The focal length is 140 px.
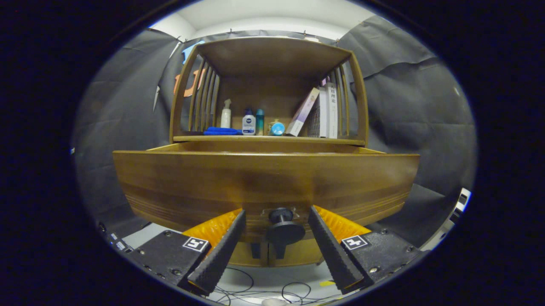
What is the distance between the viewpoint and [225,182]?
0.13 m

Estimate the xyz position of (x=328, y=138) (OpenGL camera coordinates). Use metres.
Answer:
(0.137, 0.049, -0.341)

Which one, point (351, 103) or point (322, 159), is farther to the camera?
point (351, 103)

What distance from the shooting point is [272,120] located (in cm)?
66.9

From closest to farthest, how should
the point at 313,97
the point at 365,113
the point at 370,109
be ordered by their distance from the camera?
1. the point at 365,113
2. the point at 313,97
3. the point at 370,109

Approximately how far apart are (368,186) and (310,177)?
0.09m

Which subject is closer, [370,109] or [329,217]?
[329,217]

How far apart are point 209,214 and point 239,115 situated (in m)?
0.61

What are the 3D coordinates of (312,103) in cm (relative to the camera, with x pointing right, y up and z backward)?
(14.3, 23.2, -48.9)

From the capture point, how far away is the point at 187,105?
0.85 meters

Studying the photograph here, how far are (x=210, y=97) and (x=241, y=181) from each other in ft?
1.84

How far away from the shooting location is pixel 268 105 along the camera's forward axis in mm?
653

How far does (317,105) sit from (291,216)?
53.7 centimetres

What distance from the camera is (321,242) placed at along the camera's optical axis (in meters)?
0.09

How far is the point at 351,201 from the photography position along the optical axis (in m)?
0.15

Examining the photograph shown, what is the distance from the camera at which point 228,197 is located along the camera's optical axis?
0.434 feet

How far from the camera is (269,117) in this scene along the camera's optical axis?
0.67m
